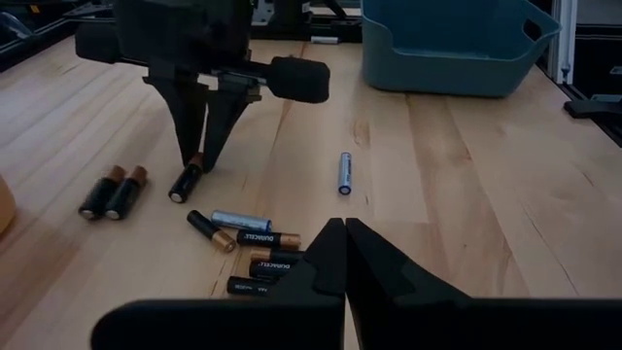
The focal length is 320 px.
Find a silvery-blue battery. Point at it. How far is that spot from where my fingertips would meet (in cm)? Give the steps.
Where the fingertips would meet: pixel (342, 233), depth ≈ 11.0 cm
Silvery-blue battery: pixel (234, 220), depth ≈ 22.1 cm
Ahead = object depth - fingertip depth = 22.1 - 11.0 = 11.1 cm
Right of the fingertips ≈ -6.5 cm
Down from the fingertips ≈ 1.1 cm
Distance = √(ahead² + right² + down²) = √(11.1² + (-6.5)² + 1.1²) = 12.9 cm
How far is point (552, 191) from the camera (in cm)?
25.8
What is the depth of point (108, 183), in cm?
24.4
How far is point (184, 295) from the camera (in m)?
0.190
